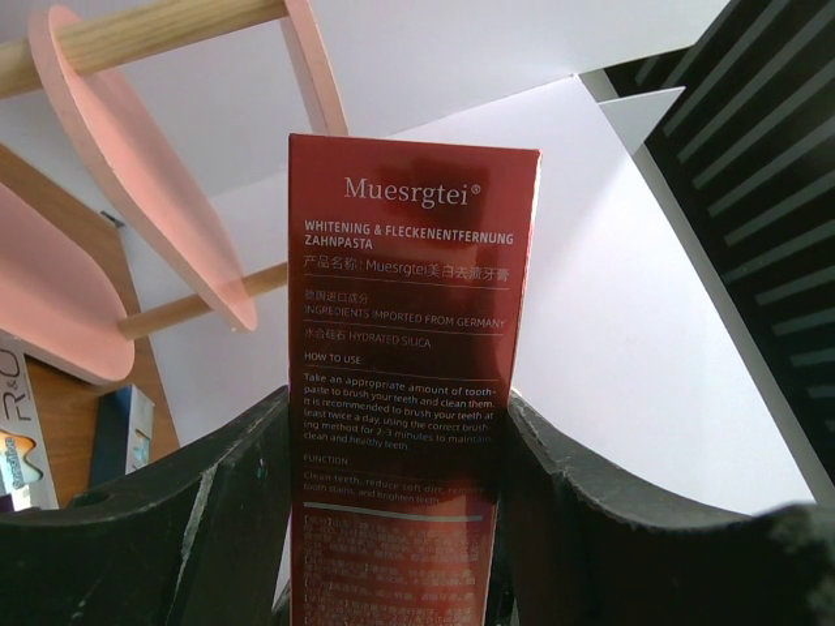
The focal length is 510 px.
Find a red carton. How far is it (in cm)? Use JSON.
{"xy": [410, 234], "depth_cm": 11.5}
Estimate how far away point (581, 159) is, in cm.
98.4
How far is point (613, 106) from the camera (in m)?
1.044
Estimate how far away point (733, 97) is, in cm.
220.8
